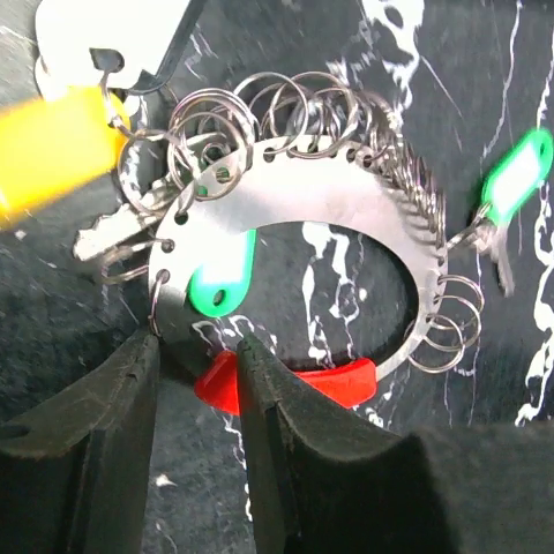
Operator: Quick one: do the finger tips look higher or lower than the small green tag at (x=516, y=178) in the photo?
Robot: lower
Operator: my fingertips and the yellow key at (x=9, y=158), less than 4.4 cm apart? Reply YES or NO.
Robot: NO
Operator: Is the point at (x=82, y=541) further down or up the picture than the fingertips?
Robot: down
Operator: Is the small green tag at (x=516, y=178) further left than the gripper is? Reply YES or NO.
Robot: NO
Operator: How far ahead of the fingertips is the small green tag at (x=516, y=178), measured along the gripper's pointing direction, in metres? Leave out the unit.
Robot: 0.080
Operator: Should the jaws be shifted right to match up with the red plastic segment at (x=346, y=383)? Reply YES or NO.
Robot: YES
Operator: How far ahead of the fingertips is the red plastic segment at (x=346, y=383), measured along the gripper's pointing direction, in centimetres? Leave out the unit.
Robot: 0.6
